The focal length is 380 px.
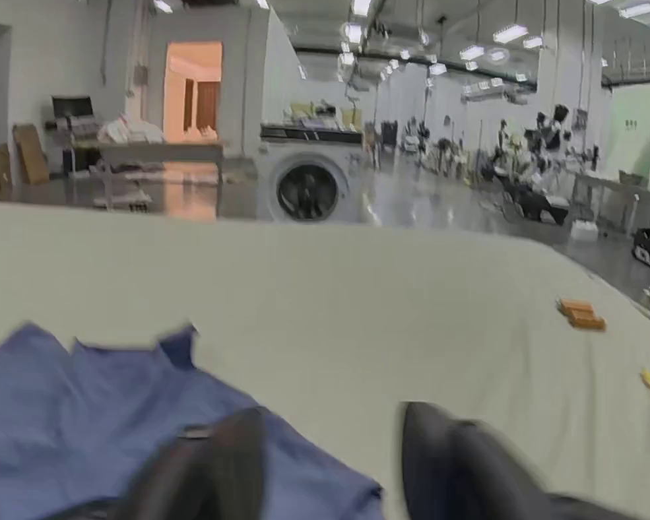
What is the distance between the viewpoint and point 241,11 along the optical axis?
19.215 feet

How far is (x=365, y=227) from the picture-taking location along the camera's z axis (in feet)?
3.527

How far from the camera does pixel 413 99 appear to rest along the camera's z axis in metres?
7.578

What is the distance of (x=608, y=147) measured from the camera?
4322mm

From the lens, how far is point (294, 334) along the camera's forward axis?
51.4 centimetres

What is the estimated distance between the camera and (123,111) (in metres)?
5.721

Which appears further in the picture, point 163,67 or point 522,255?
point 163,67

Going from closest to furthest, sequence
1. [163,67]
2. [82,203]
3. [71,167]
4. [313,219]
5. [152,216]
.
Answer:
[152,216] < [313,219] < [82,203] < [71,167] < [163,67]

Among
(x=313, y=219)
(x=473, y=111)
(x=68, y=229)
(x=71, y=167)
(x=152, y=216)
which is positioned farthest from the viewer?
(x=473, y=111)

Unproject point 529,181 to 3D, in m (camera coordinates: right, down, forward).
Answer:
(2.887, -1.102, 4.709)

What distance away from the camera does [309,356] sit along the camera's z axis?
0.465 m

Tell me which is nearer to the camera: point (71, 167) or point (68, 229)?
point (68, 229)

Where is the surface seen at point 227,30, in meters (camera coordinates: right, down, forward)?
(-1.844, -4.233, 5.982)

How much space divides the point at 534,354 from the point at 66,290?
0.761m

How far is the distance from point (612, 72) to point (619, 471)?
36.052 feet

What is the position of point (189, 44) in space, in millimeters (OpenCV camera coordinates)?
(-2624, -4077, 6105)

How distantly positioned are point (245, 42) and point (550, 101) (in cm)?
576.5

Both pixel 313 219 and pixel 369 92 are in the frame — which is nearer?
pixel 313 219

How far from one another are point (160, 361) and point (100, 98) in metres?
7.150

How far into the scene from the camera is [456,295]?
66.5 centimetres

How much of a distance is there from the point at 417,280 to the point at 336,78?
8150mm

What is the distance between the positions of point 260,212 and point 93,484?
6.469 feet

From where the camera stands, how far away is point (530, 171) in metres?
4.824
